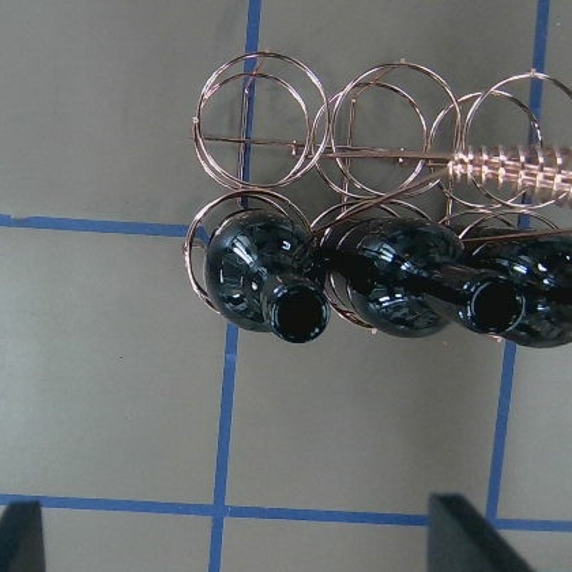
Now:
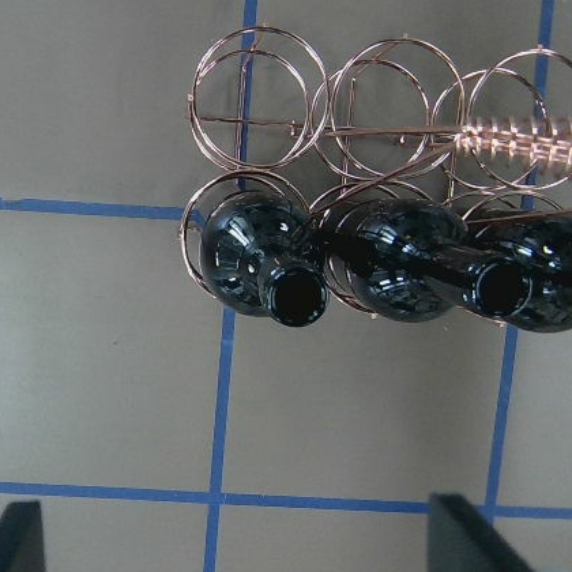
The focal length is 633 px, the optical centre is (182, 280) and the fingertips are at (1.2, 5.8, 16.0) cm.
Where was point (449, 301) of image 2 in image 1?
[447, 318]
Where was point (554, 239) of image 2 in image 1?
[549, 257]
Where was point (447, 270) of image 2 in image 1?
[444, 287]
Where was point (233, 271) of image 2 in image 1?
[237, 288]
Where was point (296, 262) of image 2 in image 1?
[298, 280]
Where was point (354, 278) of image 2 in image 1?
[355, 294]
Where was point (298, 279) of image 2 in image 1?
[300, 298]
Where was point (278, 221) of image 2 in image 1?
[280, 240]
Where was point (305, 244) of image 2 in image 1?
[307, 262]
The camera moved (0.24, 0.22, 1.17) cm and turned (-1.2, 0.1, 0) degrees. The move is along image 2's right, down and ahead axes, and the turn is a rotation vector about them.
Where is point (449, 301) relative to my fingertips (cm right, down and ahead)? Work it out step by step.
Same point in image 1: (447, 318)
Lens distortion: small
With the camera's turn undone = (447, 318) rotated by (1.2, -0.1, 0) degrees = (445, 305)
Shift in x = 445 - 449 = -4 px, too small to triangulate
Estimated depth: about 28.9 cm
Right of the camera = (x - centre x) * depth / focal length = (449 - 182) * 28.9 / 633 = 12.2 cm
Down from the camera = (y - centre y) * depth / focal length = (301 - 280) * 28.9 / 633 = 1.0 cm
Offset = (right, down, depth) - fingertips = (12.2, 1.0, 28.9) - (1.2, 5.8, 16.0) = (11.0, -4.8, 12.9) cm
Between the fingers? no
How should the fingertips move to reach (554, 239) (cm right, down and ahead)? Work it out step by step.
Same point in image 1: (549, 257)
Lens distortion: small
With the camera's turn undone = (549, 257) rotated by (1.2, -0.1, 0) degrees = (548, 244)
Shift in x = 548 - 554 = -6 px, too small to triangulate
Estimated depth: about 33.3 cm
Right of the camera = (x - centre x) * depth / focal length = (554 - 182) * 33.3 / 633 = 19.6 cm
Down from the camera = (y - centre y) * depth / focal length = (239 - 280) * 33.3 / 633 = -2.2 cm
Offset = (right, down, depth) - fingertips = (19.6, -2.2, 33.3) - (1.2, 5.8, 16.0) = (18.4, -8.0, 17.3) cm
Between the fingers? no
